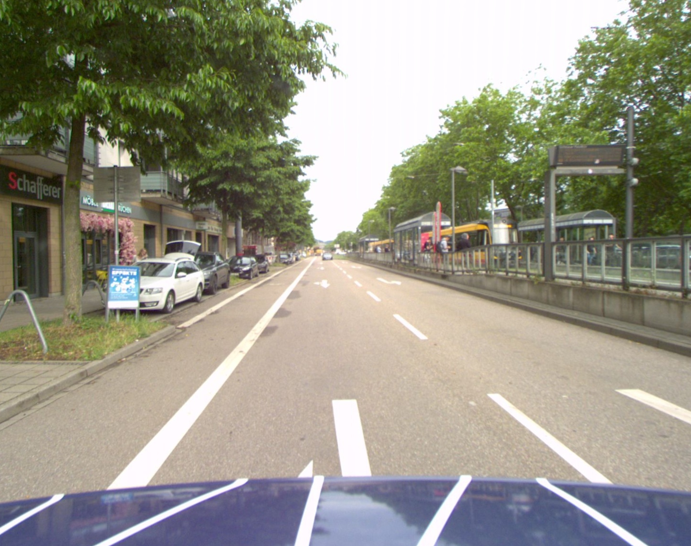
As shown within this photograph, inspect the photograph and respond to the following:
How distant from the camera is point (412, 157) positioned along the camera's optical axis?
59072mm

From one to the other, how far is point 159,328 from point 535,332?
831 centimetres

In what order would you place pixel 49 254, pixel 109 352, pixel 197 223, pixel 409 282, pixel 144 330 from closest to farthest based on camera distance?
1. pixel 109 352
2. pixel 144 330
3. pixel 49 254
4. pixel 409 282
5. pixel 197 223

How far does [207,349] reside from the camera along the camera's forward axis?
786 cm

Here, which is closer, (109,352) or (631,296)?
(109,352)

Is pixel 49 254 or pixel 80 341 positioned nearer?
pixel 80 341

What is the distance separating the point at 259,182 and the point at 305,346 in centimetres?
1420

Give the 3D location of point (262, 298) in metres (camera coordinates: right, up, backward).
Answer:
(-3.17, -0.94, -16.08)

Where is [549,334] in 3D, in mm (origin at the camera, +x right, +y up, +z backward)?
(3753, -1139, -8402)

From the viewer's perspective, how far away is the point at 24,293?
14.5 metres

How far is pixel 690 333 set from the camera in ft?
21.5

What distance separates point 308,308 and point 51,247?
888cm

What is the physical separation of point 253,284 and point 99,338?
1541 centimetres

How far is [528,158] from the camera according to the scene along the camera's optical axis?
122 ft

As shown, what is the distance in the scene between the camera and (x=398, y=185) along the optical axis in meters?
72.8

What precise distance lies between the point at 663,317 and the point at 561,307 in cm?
292

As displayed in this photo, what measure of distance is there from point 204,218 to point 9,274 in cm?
2123

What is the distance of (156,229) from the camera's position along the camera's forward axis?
23.1 meters

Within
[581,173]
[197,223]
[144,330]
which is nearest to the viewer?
[144,330]

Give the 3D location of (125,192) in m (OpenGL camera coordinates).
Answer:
(-4.64, 1.69, -8.74)

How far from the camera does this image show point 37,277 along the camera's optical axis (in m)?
13.7

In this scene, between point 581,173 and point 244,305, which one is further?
point 244,305

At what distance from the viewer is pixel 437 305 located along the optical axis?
506 inches
